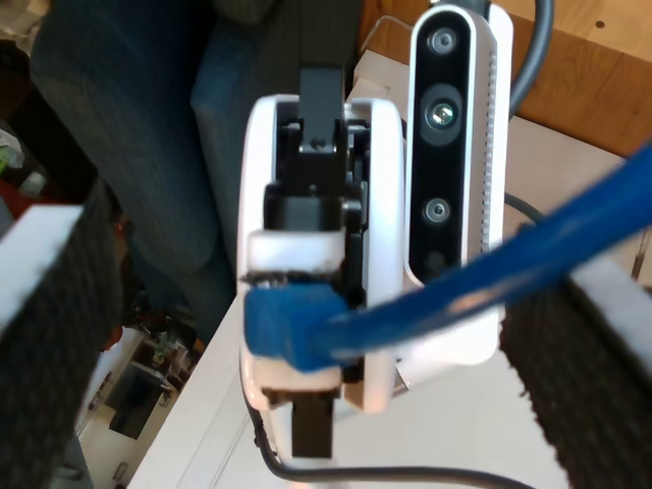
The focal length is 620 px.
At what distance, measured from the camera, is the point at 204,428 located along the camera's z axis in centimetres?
145.1

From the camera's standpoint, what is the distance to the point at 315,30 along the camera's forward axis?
1.341 m

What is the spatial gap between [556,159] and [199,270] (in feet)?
3.514

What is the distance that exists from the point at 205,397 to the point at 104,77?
0.853 meters

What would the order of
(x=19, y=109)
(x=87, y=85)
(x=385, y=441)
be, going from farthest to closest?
(x=19, y=109) > (x=385, y=441) > (x=87, y=85)

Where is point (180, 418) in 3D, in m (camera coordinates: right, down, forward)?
(-0.356, 0.411, 1.457)

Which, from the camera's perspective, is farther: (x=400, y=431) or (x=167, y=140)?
(x=400, y=431)

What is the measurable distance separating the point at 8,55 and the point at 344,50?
61.00 inches

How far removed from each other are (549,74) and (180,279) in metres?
1.111

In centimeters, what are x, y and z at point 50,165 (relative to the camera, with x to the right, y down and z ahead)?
(-120.2, -32.6, 265.7)

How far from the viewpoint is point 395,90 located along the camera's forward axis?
6.268 feet

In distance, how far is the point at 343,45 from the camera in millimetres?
1645

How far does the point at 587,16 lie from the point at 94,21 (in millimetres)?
647

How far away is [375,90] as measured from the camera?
191.2 cm

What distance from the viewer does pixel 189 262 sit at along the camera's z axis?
1.481 m

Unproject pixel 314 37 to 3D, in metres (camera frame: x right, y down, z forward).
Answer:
(-0.041, -0.446, 1.354)

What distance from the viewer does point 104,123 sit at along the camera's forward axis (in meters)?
0.933

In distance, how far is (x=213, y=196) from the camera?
134.4 cm

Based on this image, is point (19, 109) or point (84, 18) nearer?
point (84, 18)

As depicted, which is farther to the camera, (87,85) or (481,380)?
(481,380)

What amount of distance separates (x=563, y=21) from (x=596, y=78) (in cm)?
111.9

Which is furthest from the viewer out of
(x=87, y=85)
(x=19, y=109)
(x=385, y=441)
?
(x=19, y=109)

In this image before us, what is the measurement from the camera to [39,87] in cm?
87.9
